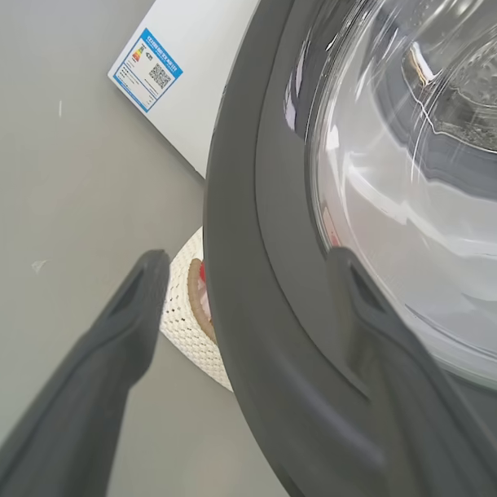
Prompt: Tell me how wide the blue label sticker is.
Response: 2.8 in

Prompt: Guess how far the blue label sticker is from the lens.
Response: 21.4 in

